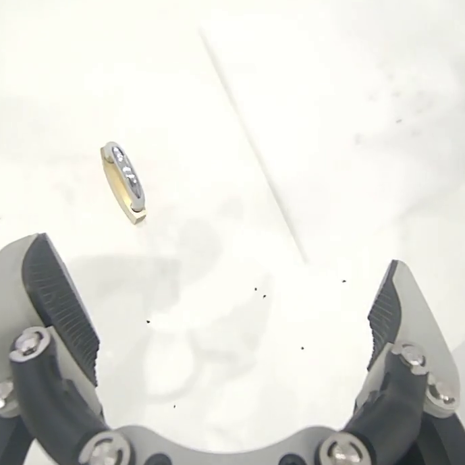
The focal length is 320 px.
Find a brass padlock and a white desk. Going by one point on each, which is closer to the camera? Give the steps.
Brass padlock: pixel (124, 181), depth: about 19.5 cm
White desk: pixel (353, 25), depth: about 27.8 cm
Comparison: 19.5 < 27.8
Closer: brass padlock
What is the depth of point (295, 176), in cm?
25.7
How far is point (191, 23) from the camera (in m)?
0.230
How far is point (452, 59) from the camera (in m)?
0.321
